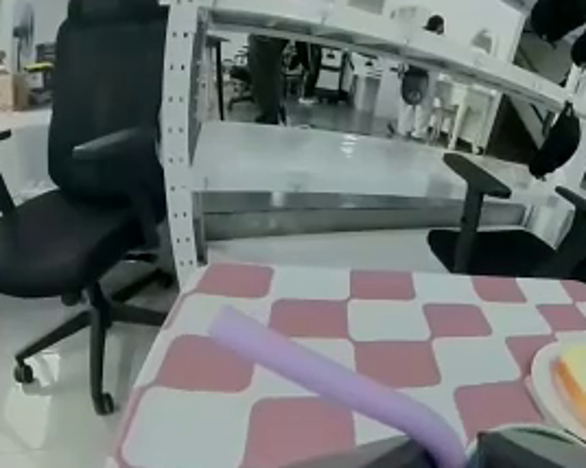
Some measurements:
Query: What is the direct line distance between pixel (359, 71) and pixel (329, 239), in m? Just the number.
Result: 4.314
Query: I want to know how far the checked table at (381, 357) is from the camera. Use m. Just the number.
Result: 0.305
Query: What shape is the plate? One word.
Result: Round
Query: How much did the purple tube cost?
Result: Can't tell from the photo
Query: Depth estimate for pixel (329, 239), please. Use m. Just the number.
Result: 1.557
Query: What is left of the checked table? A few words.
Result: A black office chair
